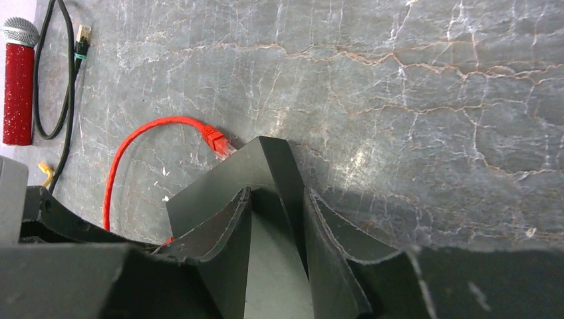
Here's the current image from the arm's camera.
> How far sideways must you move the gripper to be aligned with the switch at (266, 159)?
Left by 0.6 cm
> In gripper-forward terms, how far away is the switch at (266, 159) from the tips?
1.0 cm
